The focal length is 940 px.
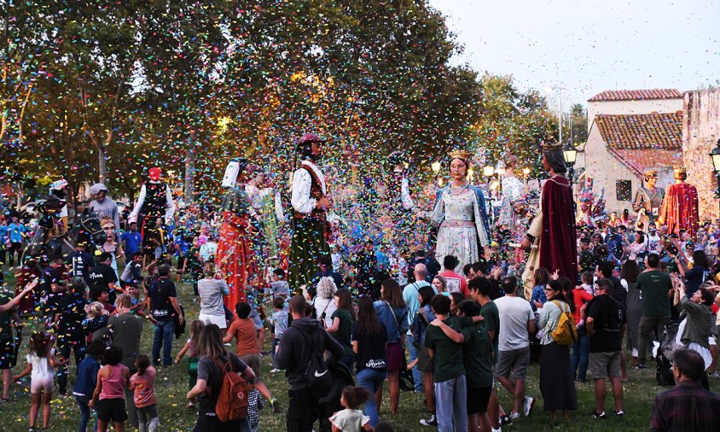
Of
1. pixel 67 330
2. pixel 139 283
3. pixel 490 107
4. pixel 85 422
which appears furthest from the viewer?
pixel 490 107

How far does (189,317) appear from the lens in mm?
18109

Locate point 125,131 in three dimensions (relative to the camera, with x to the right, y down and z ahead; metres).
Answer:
(-7.86, -2.82, 31.59)

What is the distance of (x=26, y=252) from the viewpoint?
728 inches

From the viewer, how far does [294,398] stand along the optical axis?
924 cm

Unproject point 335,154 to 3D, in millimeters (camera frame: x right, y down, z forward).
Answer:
(-628, -1576, 24328)

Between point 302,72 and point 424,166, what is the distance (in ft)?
20.2

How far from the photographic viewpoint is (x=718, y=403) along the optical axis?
645 centimetres

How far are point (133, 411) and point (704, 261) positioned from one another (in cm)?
1003

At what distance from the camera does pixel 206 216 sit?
21141mm

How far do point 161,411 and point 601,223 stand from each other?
18.5m

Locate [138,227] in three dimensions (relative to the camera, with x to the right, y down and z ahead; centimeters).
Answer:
(-534, 28, 2272)

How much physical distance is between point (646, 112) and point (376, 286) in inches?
2208

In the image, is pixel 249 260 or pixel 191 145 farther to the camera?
pixel 191 145

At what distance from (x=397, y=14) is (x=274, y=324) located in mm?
24102

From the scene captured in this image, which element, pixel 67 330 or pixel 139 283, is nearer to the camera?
pixel 67 330

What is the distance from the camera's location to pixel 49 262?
16.0 metres

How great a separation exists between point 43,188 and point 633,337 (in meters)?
39.2

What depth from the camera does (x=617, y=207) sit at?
55.4m

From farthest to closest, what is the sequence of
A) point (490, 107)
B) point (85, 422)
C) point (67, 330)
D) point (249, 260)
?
point (490, 107)
point (249, 260)
point (67, 330)
point (85, 422)

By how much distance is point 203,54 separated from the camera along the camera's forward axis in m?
30.1

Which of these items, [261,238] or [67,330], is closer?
[67,330]

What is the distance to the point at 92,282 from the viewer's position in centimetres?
1581
